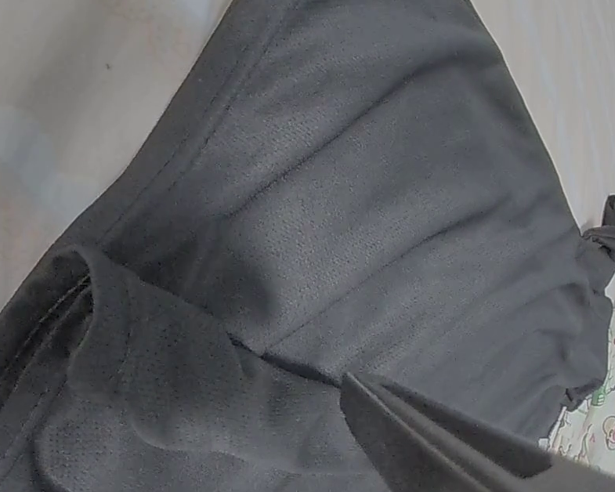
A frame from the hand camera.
Depth ordering question: point (464,256) in front of point (199,10) relative to the camera?
Answer:
no
Compute the depth of point (351,59) in camera coordinates. Roughly is fine. Say it as you would aloud.
Answer:
six inches
Which would the camera see as farther away: point (361,280) or point (339,61)?
Answer:
point (361,280)
What is the distance between the camera and point (435,298)? Roughly is fine. Say it as you would aloud.
Answer:
eight inches
Tell me the distance between point (464,256) and point (351,59). Roughly is fine. Say it as you would aloud.
Answer:
five inches
Point (361,280) to point (435,298), how far? Roughly is fine. Say it as you would aloud.
Answer:
two inches
what is distance between point (339,61) and point (449,294)
Roughly is fine. Say it as you would aloud.
Answer:
five inches
